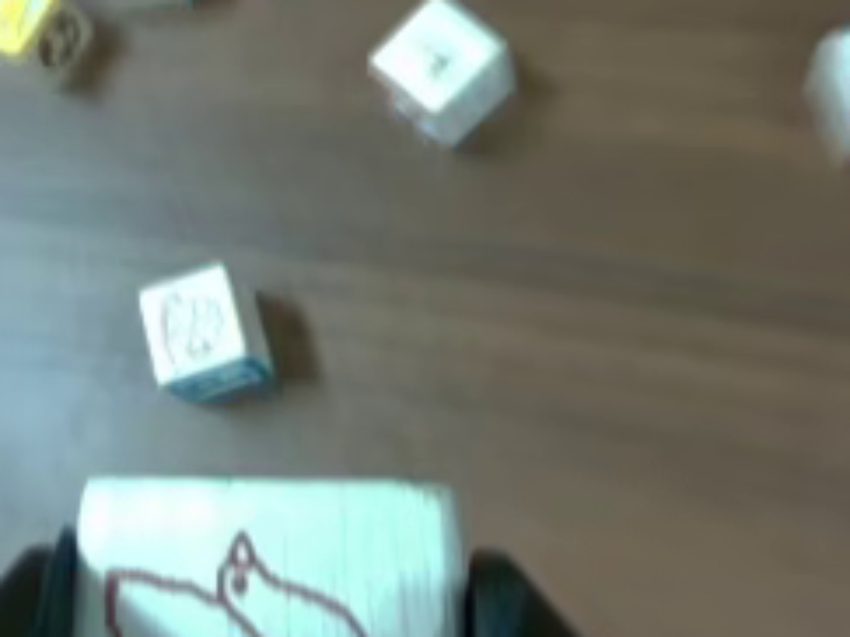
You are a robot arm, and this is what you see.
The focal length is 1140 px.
To grasp the cat cube at x=442, y=68, what opening width is needed (cm)? 4.0 cm.
Give me the depth of the cat cube at x=442, y=68. Give it in cm. 34.5 cm.
At what distance from the camera does the yellow-sided cube at x=22, y=22 appear (cm)? 39.7 cm.
